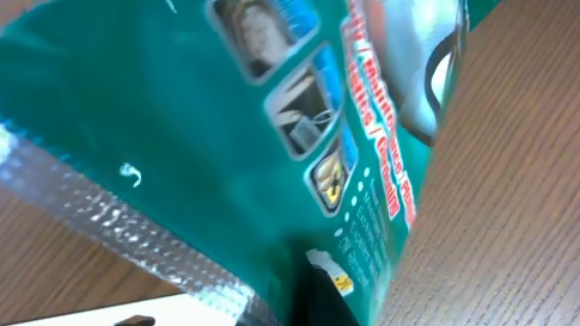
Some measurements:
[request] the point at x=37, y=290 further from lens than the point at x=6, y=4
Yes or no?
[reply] No.
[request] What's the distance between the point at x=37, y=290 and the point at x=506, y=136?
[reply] 323 millimetres.
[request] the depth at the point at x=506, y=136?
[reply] 245 millimetres.
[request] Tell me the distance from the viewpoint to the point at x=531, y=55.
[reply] 258 millimetres.
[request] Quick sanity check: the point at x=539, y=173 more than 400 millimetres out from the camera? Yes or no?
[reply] No.
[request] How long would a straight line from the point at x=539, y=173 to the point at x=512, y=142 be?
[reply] 25 millimetres.
